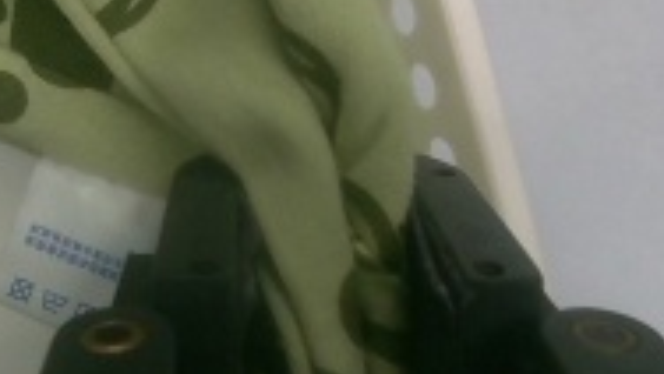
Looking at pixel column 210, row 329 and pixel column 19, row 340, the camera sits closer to pixel column 210, row 329.
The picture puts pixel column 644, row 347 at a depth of 7.2 cm.
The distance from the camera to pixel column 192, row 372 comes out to 7.4 cm.
